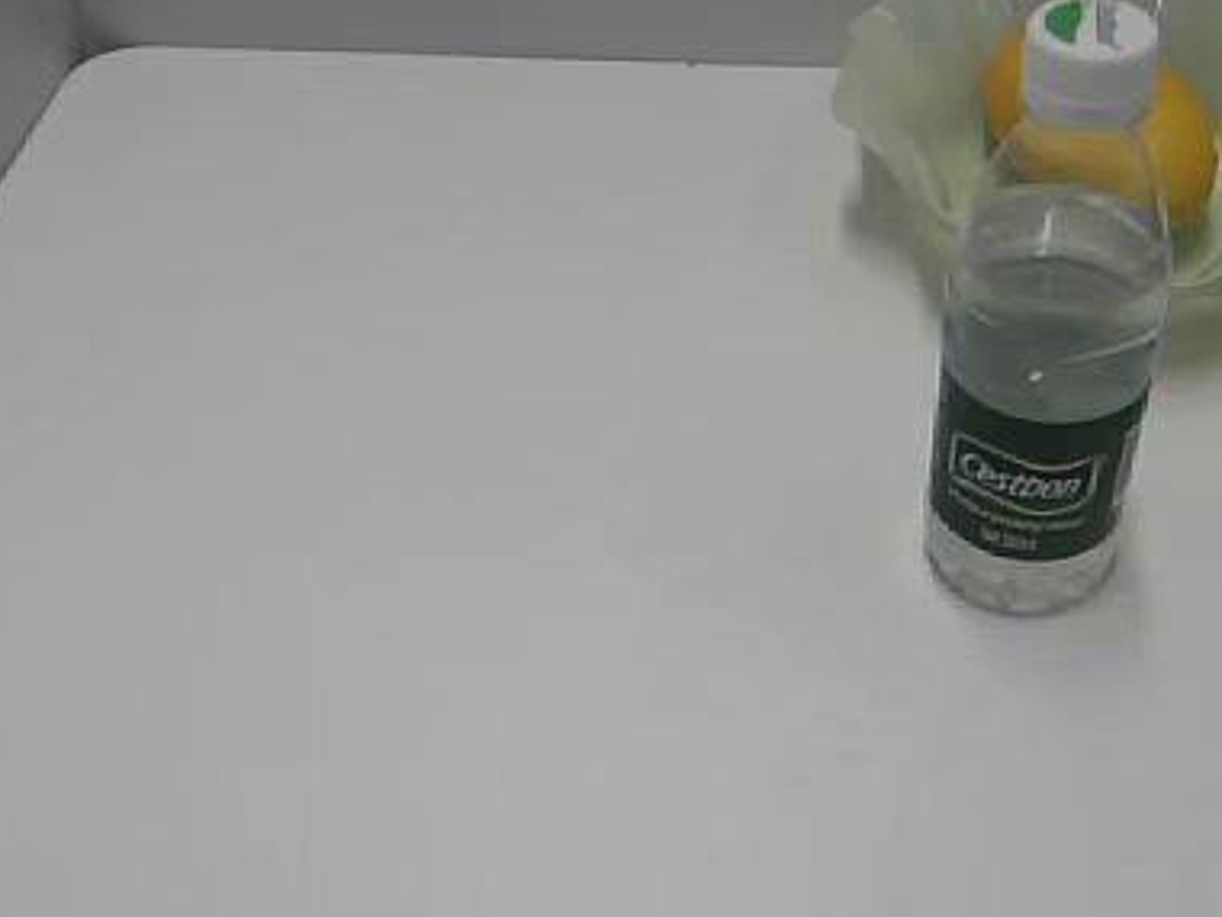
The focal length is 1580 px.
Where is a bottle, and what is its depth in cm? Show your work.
Position in the image: (1062, 268)
Edge pixels: (950, 281), (1163, 328)
Size in the image = sqrt((1163 - 950)^2 + (328 - 281)^2) = 218 px
True size: about 5.7 cm
Distance from the camera = focal length * true size / size in the image = 1580 * 5.7 / 218 = 41.3 cm
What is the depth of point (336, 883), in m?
0.408
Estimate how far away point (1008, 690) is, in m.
0.458
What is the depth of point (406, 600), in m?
0.474
